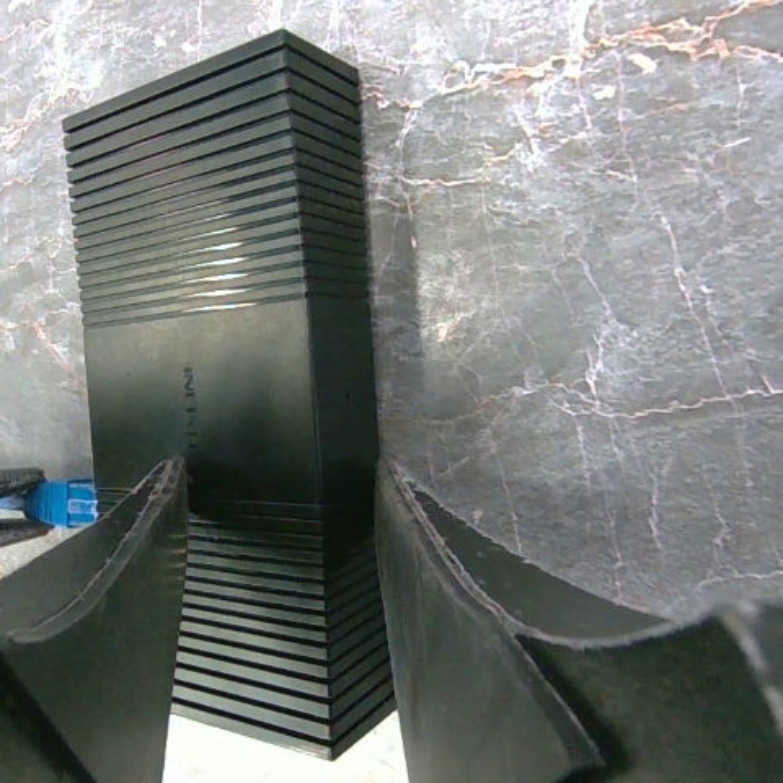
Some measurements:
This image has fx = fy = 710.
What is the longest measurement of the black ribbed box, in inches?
Around 5.5 in.
